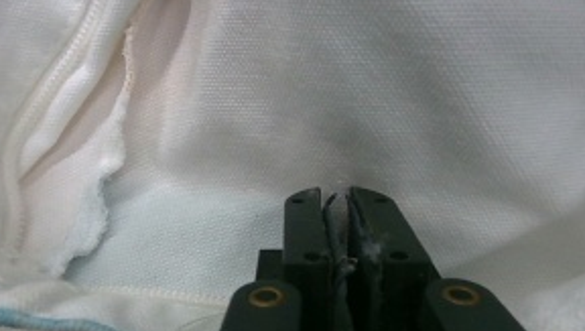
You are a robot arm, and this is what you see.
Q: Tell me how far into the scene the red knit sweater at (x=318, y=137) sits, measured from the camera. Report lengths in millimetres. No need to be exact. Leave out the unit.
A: no red knit sweater in view
